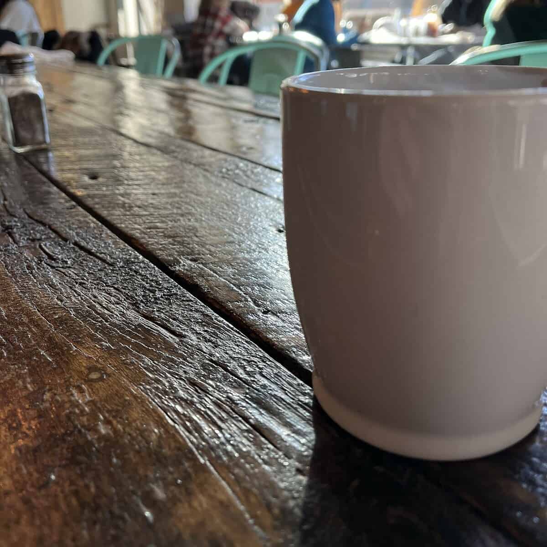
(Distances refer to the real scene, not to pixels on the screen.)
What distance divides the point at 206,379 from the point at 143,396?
23 mm

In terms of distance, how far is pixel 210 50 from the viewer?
2.68m

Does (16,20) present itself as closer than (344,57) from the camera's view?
No

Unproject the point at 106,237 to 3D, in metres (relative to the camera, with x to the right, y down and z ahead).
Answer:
(-0.10, -0.02, 0.38)

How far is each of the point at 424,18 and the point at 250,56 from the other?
1.28m

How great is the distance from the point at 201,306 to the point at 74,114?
676 millimetres

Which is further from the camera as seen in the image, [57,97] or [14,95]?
[57,97]

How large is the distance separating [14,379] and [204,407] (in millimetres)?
72

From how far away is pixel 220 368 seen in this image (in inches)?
9.0

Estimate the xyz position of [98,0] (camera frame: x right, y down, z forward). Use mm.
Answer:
(-1636, -2550, 5820)

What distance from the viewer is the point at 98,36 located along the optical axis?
3.93 metres

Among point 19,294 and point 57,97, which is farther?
point 57,97

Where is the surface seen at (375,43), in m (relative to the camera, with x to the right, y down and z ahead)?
(0.51, -1.14, 3.10)

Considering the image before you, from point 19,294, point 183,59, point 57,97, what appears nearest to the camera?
point 19,294

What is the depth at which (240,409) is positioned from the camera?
0.20 m

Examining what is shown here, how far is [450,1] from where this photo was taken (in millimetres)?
2510

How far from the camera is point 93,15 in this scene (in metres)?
5.82

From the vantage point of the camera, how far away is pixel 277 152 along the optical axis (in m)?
0.60

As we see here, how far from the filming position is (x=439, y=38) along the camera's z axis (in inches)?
125

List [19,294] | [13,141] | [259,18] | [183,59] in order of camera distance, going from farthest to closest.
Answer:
[259,18] > [183,59] > [13,141] > [19,294]

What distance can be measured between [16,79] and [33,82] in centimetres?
2

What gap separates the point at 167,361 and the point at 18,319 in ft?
0.26

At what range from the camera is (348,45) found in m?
3.17
